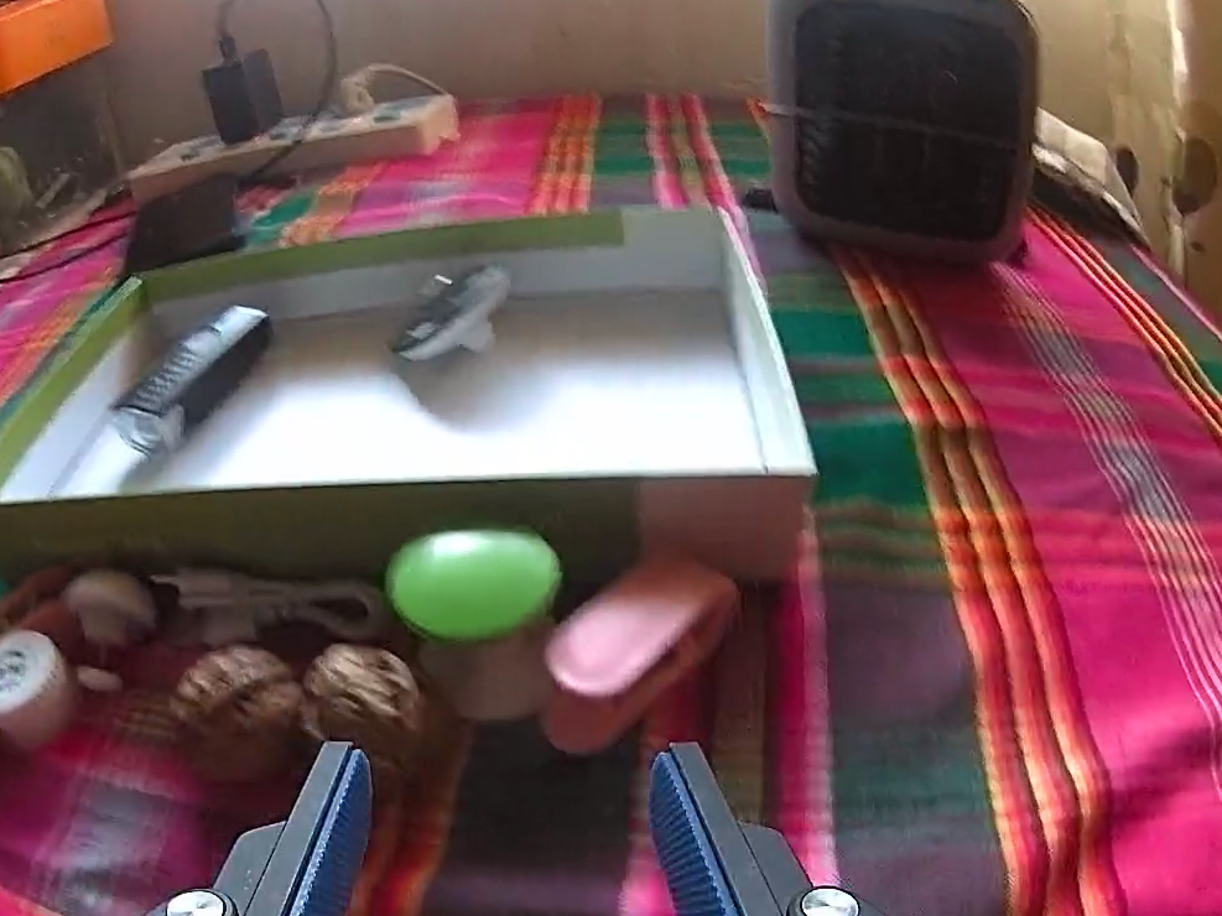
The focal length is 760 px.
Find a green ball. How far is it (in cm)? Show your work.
Location: (463, 586)
Edges: (386, 586), (557, 586)
Size in the image = 557 - 386 = 171 px
Actual size: about 3.5 cm
Depth = focal length * actual size / size in the image = 760 * 3.5 / 171 = 15.6 cm
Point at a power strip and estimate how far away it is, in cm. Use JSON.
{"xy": [409, 128], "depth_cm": 43.5}
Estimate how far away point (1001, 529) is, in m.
0.18
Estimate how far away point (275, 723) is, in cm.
14.9
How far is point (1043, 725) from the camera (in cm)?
13.9
